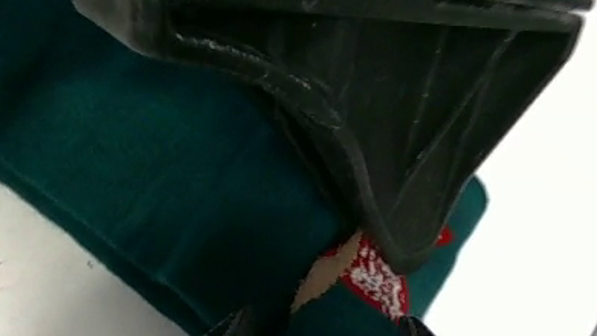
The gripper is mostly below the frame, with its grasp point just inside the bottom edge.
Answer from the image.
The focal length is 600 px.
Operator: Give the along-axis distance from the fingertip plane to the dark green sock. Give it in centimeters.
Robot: Approx. 3.8 cm
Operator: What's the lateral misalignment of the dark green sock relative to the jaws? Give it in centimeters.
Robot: Left by 4.6 cm
